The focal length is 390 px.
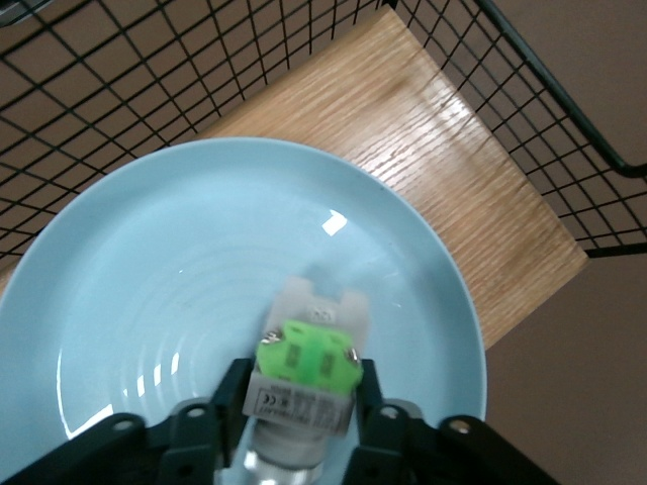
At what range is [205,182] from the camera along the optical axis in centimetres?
15.9

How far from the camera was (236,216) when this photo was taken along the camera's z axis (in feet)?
0.54

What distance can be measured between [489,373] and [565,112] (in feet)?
0.81

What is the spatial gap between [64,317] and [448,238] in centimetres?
16.3

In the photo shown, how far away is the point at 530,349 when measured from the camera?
33.1 cm

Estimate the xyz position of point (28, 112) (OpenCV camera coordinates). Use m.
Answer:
(-0.251, -0.113, 0.327)

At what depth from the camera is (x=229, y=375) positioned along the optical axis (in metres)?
0.14

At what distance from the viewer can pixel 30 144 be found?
0.35m

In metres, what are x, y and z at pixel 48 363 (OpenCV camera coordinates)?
(-0.110, 0.046, 0.153)

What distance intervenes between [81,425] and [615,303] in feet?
1.30

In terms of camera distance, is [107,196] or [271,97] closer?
[107,196]

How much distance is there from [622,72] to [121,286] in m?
0.46

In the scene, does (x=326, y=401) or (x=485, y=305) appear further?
(x=485, y=305)

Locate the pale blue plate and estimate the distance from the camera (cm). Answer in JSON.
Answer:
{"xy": [152, 293], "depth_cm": 16.1}

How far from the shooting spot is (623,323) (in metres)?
0.34

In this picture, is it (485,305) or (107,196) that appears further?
(485,305)

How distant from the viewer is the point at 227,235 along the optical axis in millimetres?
164

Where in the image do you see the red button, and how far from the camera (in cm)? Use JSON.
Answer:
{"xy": [305, 372], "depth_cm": 13.6}

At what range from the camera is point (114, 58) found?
1.100 ft
